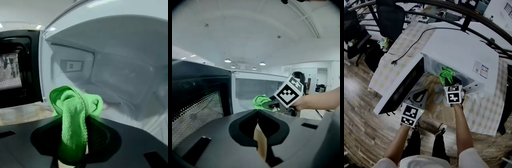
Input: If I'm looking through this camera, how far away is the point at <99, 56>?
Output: 0.321 m
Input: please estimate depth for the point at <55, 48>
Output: 0.163 m
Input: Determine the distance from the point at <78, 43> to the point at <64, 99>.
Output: 0.199 m
